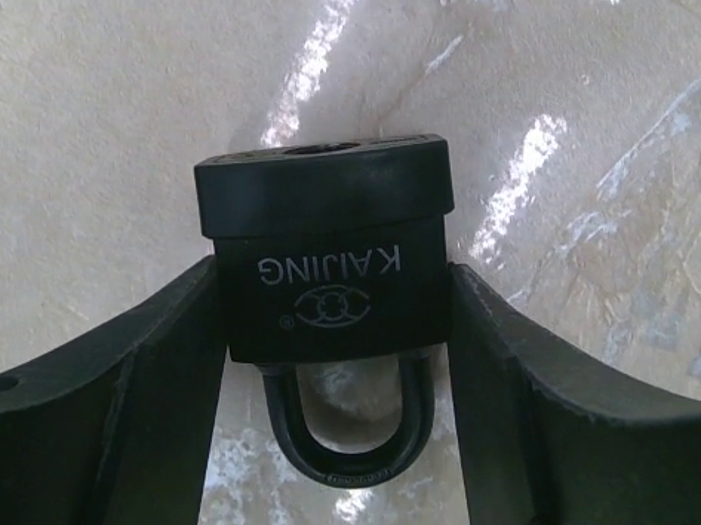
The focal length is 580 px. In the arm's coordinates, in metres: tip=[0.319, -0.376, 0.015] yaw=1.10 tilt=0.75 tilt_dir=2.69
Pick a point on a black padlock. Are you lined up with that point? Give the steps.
Black padlock: pixel (326, 232)
Spot straight below the gripper: (339, 273)
Error right in the picture ≈ -0.002 m
Error up in the picture ≈ 0.015 m
Picture right, in the arm's axes = (cos(yaw), sin(yaw)) = (cos(1.10), sin(1.10)) = (0.454, 0.891)
Picture up, in the arm's axes = (-sin(yaw), cos(yaw)) = (-0.891, 0.454)
Move = error right × picture right + error up × picture up = -0.002 × (0.454, 0.891) + 0.015 × (-0.891, 0.454) = (-0.014, 0.005) m
New position = tip + move = (0.319, -0.376) + (-0.014, 0.005) = (0.305, -0.371) m
Distance to move = √((-0.014)² + 0.005²) = 0.015 m
Lined up (within 0.02 m)? 0.015 < 0.02, so yes
